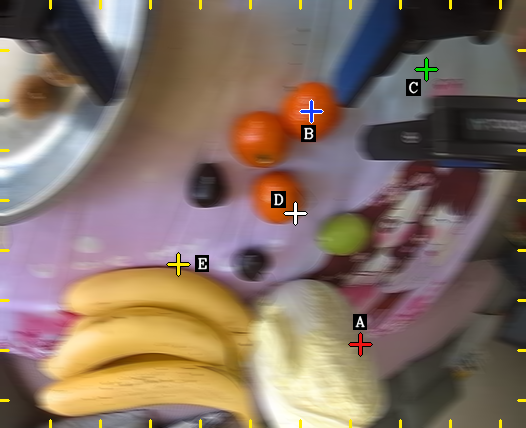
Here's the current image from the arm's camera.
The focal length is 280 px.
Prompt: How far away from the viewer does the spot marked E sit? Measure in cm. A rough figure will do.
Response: 22 centimetres

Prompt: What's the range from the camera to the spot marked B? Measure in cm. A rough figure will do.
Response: 15 centimetres

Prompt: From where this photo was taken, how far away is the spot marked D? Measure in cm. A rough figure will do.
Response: 19 centimetres

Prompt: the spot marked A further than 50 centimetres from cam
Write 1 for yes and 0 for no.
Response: 0

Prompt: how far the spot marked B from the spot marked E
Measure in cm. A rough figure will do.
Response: 15 centimetres

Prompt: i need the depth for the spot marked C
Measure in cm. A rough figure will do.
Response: 19 centimetres

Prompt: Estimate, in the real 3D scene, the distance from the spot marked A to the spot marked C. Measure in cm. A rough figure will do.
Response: 24 centimetres

